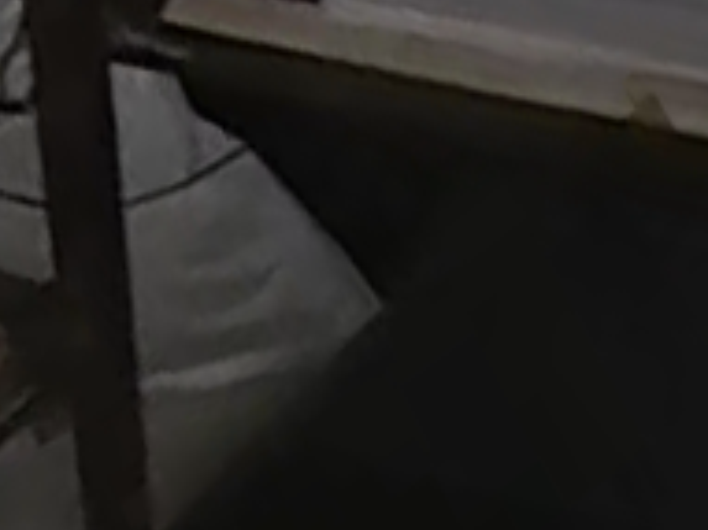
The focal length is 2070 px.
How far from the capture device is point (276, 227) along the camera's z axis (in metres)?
1.477

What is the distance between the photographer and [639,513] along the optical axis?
1.275 m

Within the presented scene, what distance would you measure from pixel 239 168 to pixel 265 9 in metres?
0.547

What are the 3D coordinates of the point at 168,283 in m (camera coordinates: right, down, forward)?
(-0.132, 0.013, 1.480)

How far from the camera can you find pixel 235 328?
150.9 cm

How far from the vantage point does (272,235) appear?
4.856 feet

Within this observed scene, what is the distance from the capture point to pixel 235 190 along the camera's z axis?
1451 millimetres

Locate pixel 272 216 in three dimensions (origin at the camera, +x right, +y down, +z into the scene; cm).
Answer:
(-5.8, -3.4, 146.9)

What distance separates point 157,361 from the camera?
150.9 cm

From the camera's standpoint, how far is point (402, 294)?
1.288 meters

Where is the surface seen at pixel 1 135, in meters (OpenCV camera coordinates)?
(-0.217, -0.080, 1.273)

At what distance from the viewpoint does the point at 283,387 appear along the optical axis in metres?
1.522

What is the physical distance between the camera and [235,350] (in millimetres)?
1521
